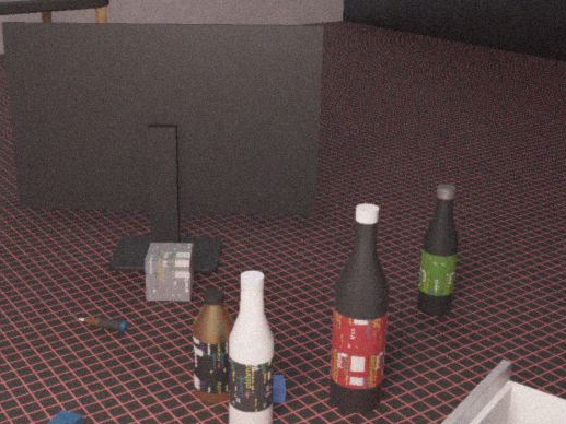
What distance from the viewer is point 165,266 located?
1.500 m

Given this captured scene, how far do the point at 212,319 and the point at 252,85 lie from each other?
1.846 ft

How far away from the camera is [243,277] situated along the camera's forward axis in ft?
3.575

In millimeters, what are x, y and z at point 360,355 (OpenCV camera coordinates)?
(108, 201, 1179)

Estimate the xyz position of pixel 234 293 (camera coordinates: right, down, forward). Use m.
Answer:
(-0.090, 0.152, 1.563)

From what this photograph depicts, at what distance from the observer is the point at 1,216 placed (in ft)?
6.224

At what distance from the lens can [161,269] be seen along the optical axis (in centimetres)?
150.2

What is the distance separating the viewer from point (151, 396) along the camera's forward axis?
48.54 inches

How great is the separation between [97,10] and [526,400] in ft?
4.766

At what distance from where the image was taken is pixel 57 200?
1672 millimetres

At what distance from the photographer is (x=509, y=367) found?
3.522 ft

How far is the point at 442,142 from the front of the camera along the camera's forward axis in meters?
2.554

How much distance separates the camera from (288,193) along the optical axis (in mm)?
1663

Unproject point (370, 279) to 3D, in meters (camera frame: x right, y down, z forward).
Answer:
(0.118, 0.091, 1.149)

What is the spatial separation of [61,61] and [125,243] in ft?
1.317
